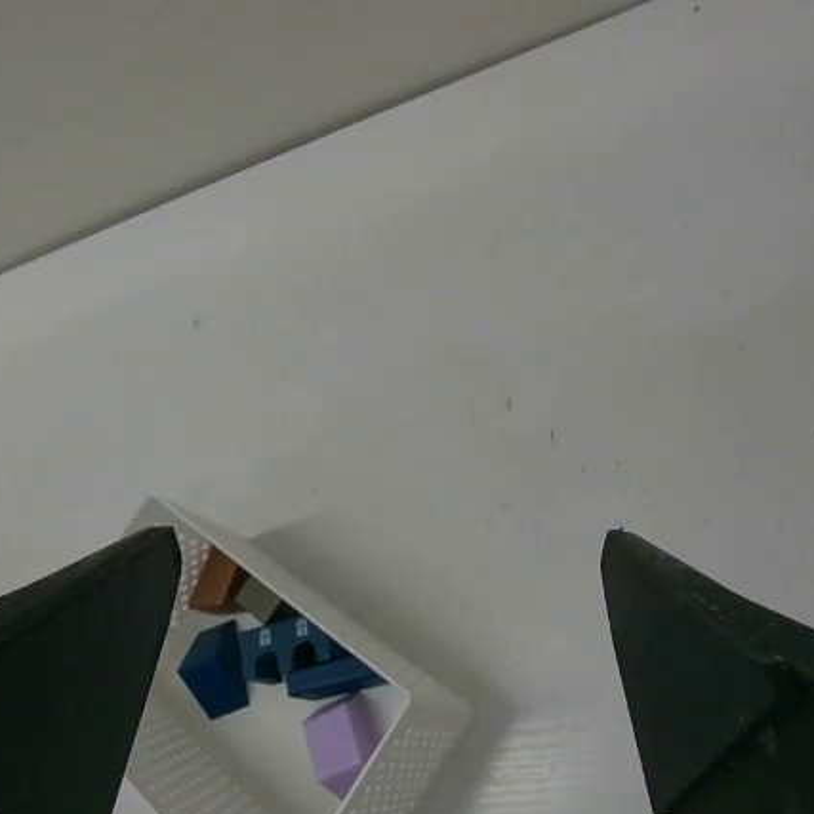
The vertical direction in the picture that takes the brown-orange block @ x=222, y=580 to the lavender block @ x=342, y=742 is down.
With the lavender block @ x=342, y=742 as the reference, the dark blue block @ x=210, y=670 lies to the left in the picture.
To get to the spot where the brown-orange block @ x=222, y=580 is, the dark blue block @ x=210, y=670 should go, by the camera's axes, 0.3cm right, 5.2cm up and 1.5cm forward.
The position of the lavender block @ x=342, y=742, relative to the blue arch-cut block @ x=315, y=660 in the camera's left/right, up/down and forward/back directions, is 1.9cm right, 3.6cm down and 3.1cm back.
